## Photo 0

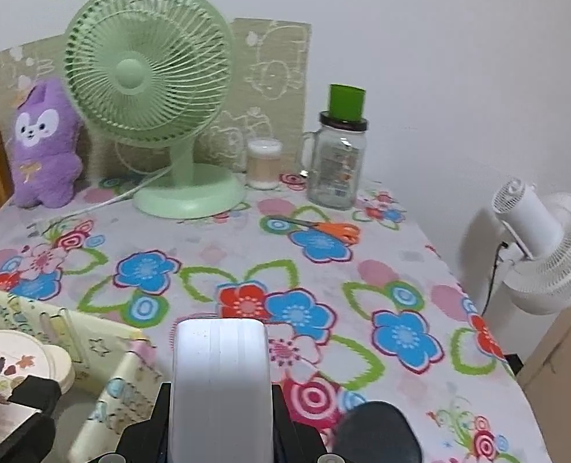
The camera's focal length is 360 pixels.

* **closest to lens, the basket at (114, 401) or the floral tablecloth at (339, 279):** The basket
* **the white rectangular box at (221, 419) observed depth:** 0.078 meters
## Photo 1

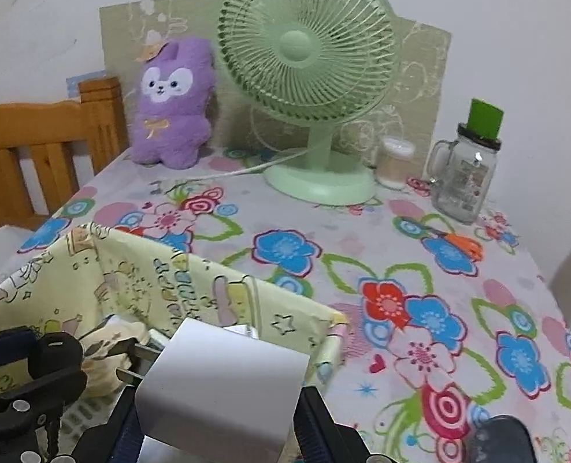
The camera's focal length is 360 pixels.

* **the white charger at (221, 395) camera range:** 0.091 meters
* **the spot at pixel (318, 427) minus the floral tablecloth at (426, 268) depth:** -0.311 meters
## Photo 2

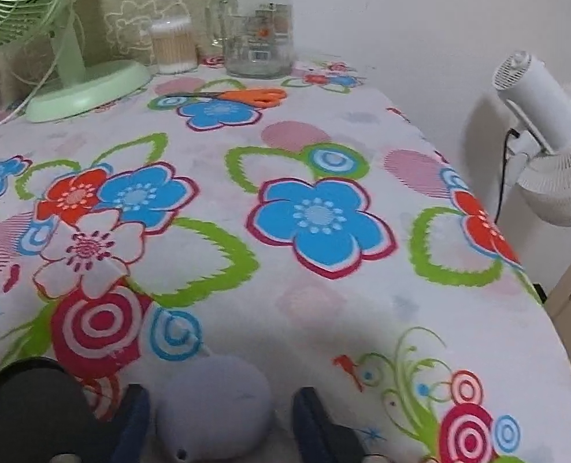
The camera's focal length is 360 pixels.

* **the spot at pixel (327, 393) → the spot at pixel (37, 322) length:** 0.138 meters
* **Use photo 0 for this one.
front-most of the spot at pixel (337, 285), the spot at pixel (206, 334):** The spot at pixel (206, 334)
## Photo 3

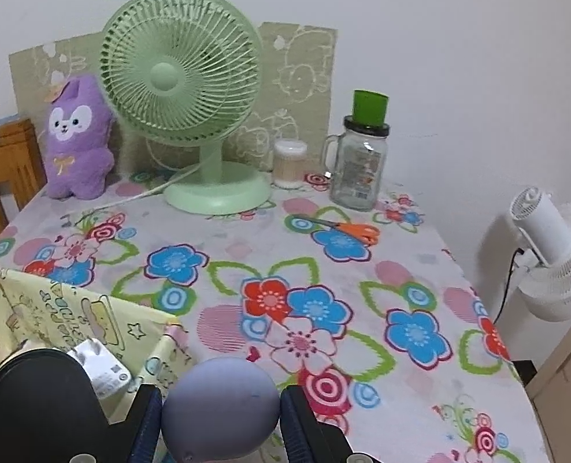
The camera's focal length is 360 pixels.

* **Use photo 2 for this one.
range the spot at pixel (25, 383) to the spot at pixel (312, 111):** 0.299 meters
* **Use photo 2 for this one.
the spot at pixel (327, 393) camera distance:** 0.123 meters
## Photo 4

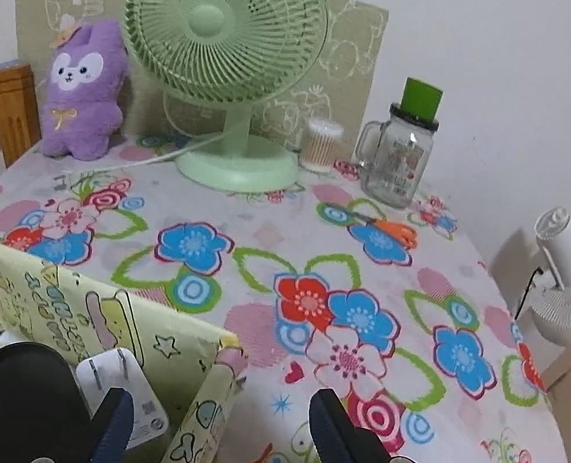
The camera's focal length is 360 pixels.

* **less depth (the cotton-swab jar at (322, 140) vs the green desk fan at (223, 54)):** The green desk fan
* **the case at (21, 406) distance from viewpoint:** 0.100 meters
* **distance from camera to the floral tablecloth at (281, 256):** 0.356 meters
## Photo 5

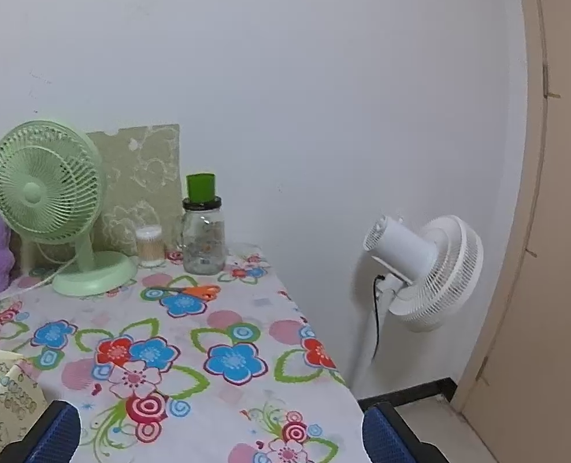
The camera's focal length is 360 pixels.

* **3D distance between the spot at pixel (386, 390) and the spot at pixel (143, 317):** 1.021 meters
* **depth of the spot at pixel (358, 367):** 1.084 meters
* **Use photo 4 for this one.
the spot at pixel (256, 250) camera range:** 0.355 meters
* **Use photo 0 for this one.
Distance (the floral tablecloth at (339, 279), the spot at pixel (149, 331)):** 0.213 meters
